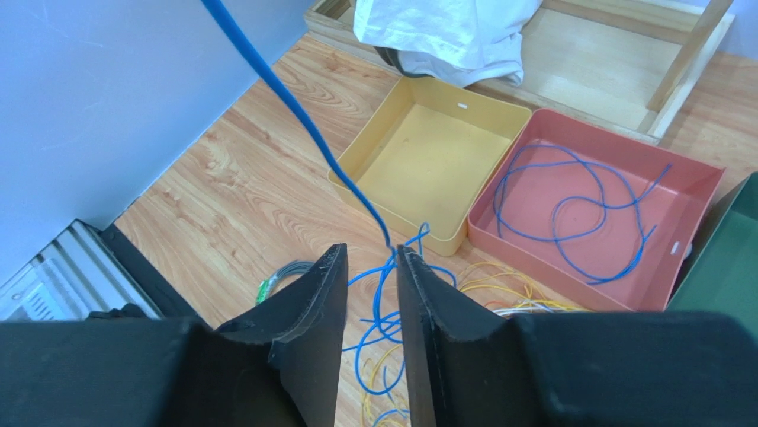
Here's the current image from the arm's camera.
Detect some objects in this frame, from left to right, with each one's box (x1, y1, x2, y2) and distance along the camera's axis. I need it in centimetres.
- wooden frame: [305, 0, 734, 145]; 52.7 cm
- yellow storage bin: [328, 77, 531, 256]; 53.9 cm
- white cloth: [354, 0, 541, 87]; 38.3 cm
- yellow cable: [458, 262, 584, 310]; 43.3 cm
- pink storage bin: [467, 109, 724, 311]; 43.4 cm
- green storage bin: [667, 173, 758, 339]; 39.6 cm

